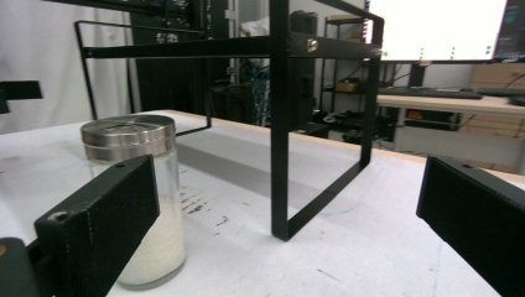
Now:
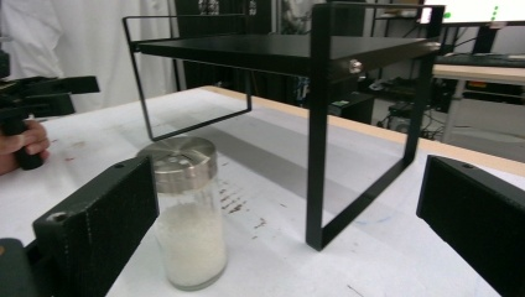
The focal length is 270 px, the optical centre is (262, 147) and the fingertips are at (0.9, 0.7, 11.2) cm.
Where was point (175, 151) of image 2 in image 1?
[129, 122]
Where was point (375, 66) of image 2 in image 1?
[329, 53]
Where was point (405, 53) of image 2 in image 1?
[355, 50]
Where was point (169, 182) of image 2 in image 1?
[120, 146]
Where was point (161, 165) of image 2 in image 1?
[112, 130]
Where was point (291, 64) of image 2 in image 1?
[251, 45]
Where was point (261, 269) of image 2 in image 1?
[225, 262]
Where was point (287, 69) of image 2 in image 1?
[247, 50]
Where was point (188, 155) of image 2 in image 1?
[144, 124]
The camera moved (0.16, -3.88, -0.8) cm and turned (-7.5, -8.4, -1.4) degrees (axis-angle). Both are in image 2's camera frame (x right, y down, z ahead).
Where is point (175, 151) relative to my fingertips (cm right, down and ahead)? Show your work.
In image 1: (129, 122)
Lens distortion: small
Without the rotation = (129, 122) rotated by (7.5, 8.4, 1.4) degrees = (174, 86)
Disparity in y = 86 − 151 = -65 px
Pixels from centre = 86 − 147 = -61 px
Depth = (focal length × move down − pixels from centre × move ahead) ÷ disparity = (270 × (-3.88) − (-61) × (-0.8)) ÷ (-65) = (-1047.6 − 48.8) ÷ (-65) = -1096.4 ÷ (-65) = 16.9 cm
Right of the camera = (x − centre x) × depth ÷ focal length = (175 − 262) × 16.9 ÷ 270 = -5.4 cm
Down from the camera = (y − centre y) × depth ÷ focal length = (151 − 147) × 16.9 ÷ 270 = 0.3 cm
Offset = (right, down, depth) − fingertips = (-5.4, 0.3, 16.9) − (0.9, 0.7, 11.2) = (-6.3, -0.4, 5.7) cm
Between the fingers? no
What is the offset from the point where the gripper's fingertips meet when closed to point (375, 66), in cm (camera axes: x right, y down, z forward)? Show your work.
In image 1: (329, 53)
Lens distortion: small
Without the rotation = (329, 53) rotated by (7.5, 8.4, 1.4) degrees = (381, 7)
Disparity in y = 7 − 66 = -59 px
Pixels from centre = 7 − 147 = -140 px
Depth = (focal length × move down − pixels from centre × move ahead) ÷ disparity = (270 × (-3.88) − (-140) × (-0.8)) ÷ (-59) = (-1047.6 − 112) ÷ (-59) = -1159.6 ÷ (-59) = 19.7 cm
Right of the camera = (x − centre x) × depth ÷ focal length = (375 − 262) × 19.7 ÷ 270 = 8.2 cm
Down from the camera = (y − centre y) × depth ÷ focal length = (66 − 147) × 19.7 ÷ 270 = -5.9 cm
Offset = (right, down, depth) − fingertips = (8.2, -5.9, 19.7) − (0.9, 0.7, 11.2) = (7.3, -6.6, 8.5) cm
Between the fingers? no
